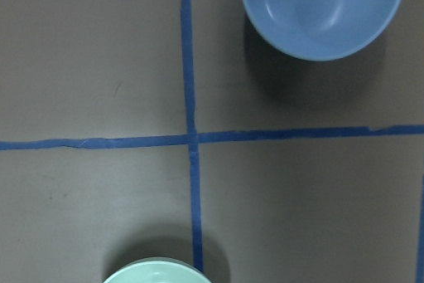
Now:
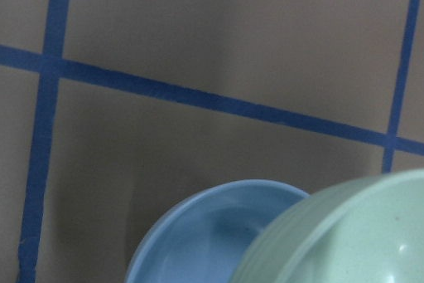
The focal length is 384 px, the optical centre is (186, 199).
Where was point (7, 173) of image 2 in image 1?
out of view
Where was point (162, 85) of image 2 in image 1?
out of view
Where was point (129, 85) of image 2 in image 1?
out of view
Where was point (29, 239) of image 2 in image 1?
out of view
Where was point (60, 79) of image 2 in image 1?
out of view
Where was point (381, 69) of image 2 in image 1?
out of view
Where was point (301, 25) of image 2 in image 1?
out of view
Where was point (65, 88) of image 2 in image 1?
out of view
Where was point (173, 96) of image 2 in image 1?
out of view
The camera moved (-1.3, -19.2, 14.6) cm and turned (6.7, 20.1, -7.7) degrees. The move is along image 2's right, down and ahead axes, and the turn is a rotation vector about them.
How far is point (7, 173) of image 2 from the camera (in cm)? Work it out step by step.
In image 1: out of view, so can't triangulate
Estimated depth ~ 20.0 cm
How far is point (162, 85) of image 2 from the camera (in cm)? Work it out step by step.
In image 1: out of view, so can't triangulate
Estimated depth ~ 22.2 cm
